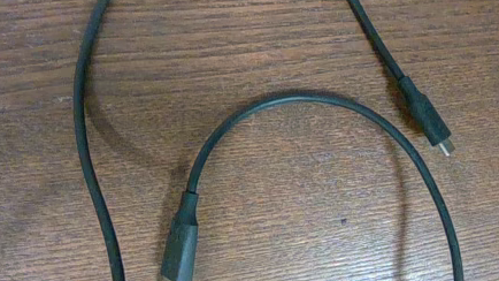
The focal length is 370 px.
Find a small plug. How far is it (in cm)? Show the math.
Position in the image: (178, 261)
Opposite edges: (164, 250), (194, 254)
Apparent span = √((194 - 164)² + (254 - 250)²) = 30 px
Actual span ≈ 1.3 cm
Depth = focal length × actual span / apparent span = 370 × 1.3 / 30 = 16.0 cm
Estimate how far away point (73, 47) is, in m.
0.157
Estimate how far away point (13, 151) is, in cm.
15.3
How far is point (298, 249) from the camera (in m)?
0.175
